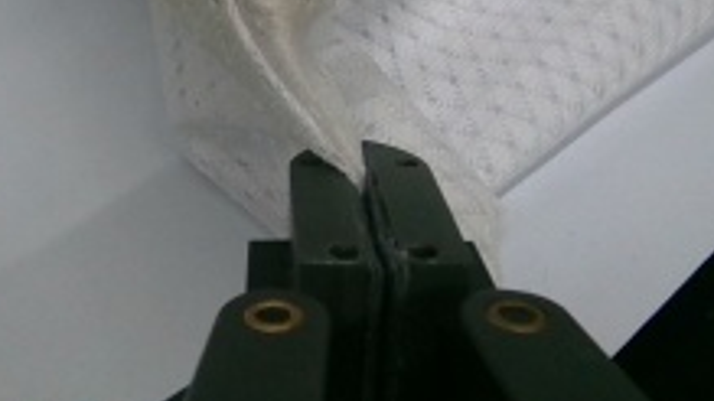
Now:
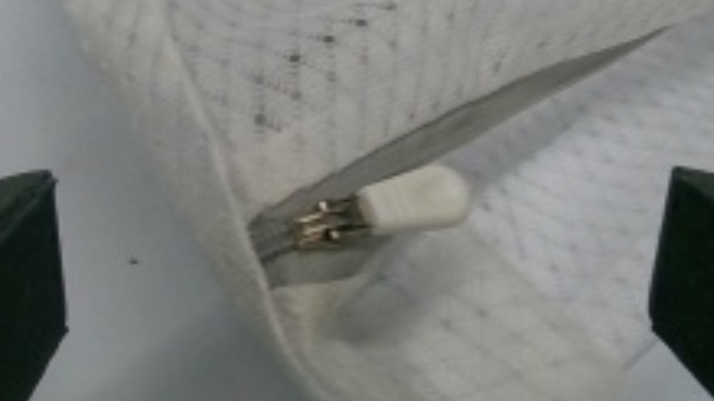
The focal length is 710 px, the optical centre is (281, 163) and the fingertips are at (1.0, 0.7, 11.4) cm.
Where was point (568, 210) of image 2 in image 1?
[452, 43]
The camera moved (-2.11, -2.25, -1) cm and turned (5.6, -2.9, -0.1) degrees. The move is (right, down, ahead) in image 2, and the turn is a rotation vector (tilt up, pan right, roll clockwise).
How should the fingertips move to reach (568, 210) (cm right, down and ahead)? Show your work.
In image 1: (452, 43)
Lens distortion: small
Corrected for the turn = (452, 43) rotated by (-5.6, 2.9, 0.1) degrees = (488, 113)
Shift in y = 113 - 210 = -97 px
Pixels from centre = 113 - 163 = -50 px
Depth = (focal length * move down - pixels from centre * move ahead) / shift = (710 * (-2.25) - (-50) * (-1)) / (-97) = (-1597.5 - 50) / (-97) = -1647.5 / (-97) = 17.0 cm
Right of the camera = (x - centre x) * depth / focal length = (568 - 281) * 17.0 / 710 = 6.9 cm
Down from the camera = (y - centre y) * depth / focal length = (210 - 163) * 17.0 / 710 = 1.1 cm
Offset = (right, down, depth) - fingertips = (6.9, 1.1, 17.0) - (1.0, 0.7, 11.4) = (5.9, 0.4, 5.6) cm
Would closing now pinch that exact spot? no
